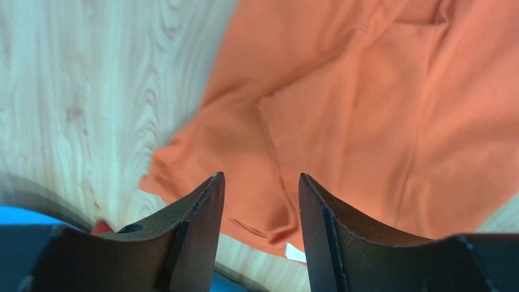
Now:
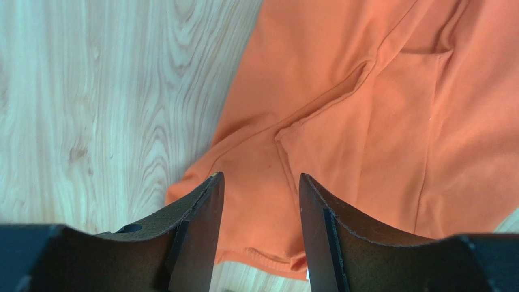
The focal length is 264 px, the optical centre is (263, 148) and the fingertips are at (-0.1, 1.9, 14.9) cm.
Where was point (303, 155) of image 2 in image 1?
[285, 126]
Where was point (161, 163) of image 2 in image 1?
[151, 127]
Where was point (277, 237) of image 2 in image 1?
[258, 210]
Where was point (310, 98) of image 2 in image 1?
[294, 66]
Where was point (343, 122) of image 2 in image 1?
[326, 94]
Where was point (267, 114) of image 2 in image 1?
[249, 81]
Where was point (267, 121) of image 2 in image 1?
[249, 89]
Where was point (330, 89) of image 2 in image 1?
[315, 58]
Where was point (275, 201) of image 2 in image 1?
[258, 175]
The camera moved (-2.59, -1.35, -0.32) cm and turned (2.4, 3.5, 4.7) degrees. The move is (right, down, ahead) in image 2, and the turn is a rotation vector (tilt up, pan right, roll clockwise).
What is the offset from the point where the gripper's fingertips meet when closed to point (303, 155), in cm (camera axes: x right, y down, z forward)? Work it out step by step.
In image 1: (285, 126)
Lens distortion: small
With the camera's turn undone = (285, 126) rotated by (-2.4, -3.5, -4.7) degrees = (267, 136)
Parallax in x = 267 − 303 = -36 px
Pixels from centre = 267 − 263 = 4 px
Depth = (focal length × move right − pixels from centre × move ahead) / parallax = (264 × (-2.59) − 4 × (-0.32)) / (-36) = (-683.76 − (-1.28)) / (-36) = -682.48 / (-36) = 19.0 cm
Right of the camera = (x − centre x) × depth / focal length = (303 − 263) × 19.0 / 264 = 2.9 cm
Down from the camera = (y − centre y) × depth / focal length = (155 − 148) × 19.0 / 264 = 0.5 cm
Offset = (right, down, depth) − fingertips = (2.9, 0.5, 19.0) − (-0.1, 1.9, 14.9) = (3.0, -1.4, 4.1) cm
Between the fingers? no
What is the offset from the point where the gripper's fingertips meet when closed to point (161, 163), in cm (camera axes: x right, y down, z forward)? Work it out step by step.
In image 1: (151, 127)
Lens distortion: small
With the camera's turn undone = (151, 127) rotated by (-2.4, -3.5, -4.7) degrees = (131, 148)
Parallax in x = 131 − 161 = -30 px
Pixels from centre = 131 − 263 = -132 px
Depth = (focal length × move right − pixels from centre × move ahead) / parallax = (264 × (-2.59) − (-132) × (-0.32)) / (-30) = (-683.76 − 42.24) / (-30) = -726 / (-30) = 24.2 cm
Right of the camera = (x − centre x) × depth / focal length = (161 − 263) × 24.2 / 264 = -9.3 cm
Down from the camera = (y − centre y) × depth / focal length = (163 − 148) × 24.2 / 264 = 1.4 cm
Offset = (right, down, depth) − fingertips = (-9.3, 1.4, 24.2) − (-0.1, 1.9, 14.9) = (-9.2, -0.5, 9.3) cm
Between the fingers? no
